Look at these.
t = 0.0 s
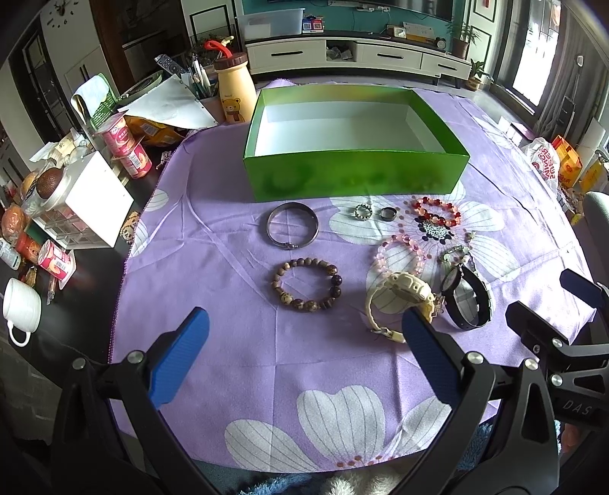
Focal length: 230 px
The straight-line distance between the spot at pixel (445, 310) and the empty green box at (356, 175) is 18.1 centimeters.
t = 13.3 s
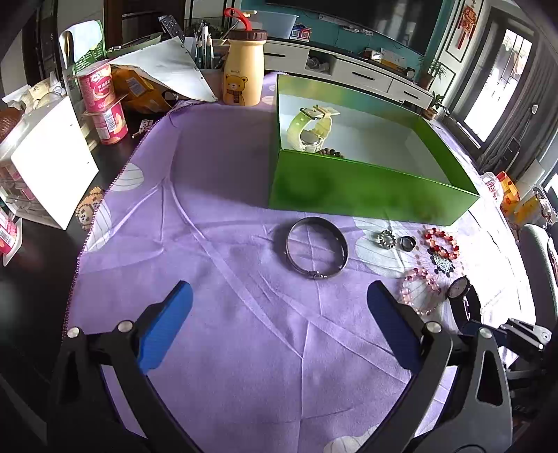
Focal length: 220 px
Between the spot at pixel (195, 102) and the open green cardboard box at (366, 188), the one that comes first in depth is the open green cardboard box at (366, 188).
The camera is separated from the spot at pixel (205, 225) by 18.9 centimeters.
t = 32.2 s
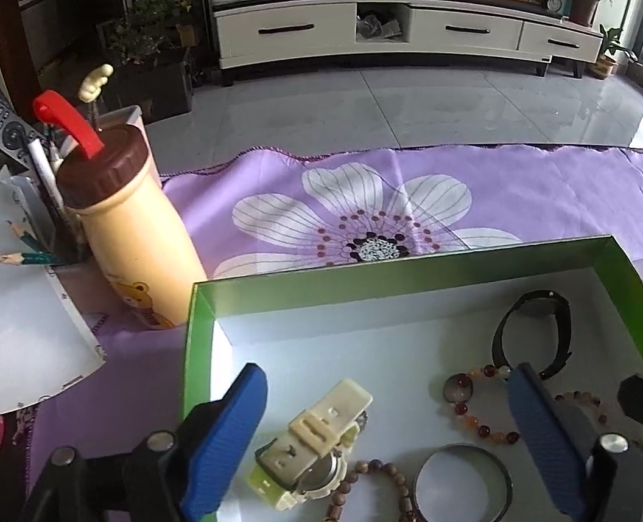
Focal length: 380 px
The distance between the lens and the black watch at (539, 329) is 24.0 centimeters.
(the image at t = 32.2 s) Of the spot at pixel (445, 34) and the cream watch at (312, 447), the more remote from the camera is the spot at pixel (445, 34).
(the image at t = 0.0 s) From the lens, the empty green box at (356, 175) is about 26.0 centimeters away.
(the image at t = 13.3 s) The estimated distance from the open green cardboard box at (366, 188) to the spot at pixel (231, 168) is 14.8 centimeters.
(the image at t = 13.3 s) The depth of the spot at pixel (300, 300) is 16.6 centimeters.
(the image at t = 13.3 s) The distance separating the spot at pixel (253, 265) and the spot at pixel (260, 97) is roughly 30.9 centimeters.
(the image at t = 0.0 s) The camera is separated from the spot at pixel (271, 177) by 25.7 centimeters.
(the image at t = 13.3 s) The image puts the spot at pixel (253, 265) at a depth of 17.7 centimeters.
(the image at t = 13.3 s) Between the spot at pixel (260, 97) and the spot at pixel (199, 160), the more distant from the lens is the spot at pixel (260, 97).
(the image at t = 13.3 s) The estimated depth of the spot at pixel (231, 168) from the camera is 23.7 centimeters.
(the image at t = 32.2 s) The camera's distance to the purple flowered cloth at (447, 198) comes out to 34.2 centimeters.
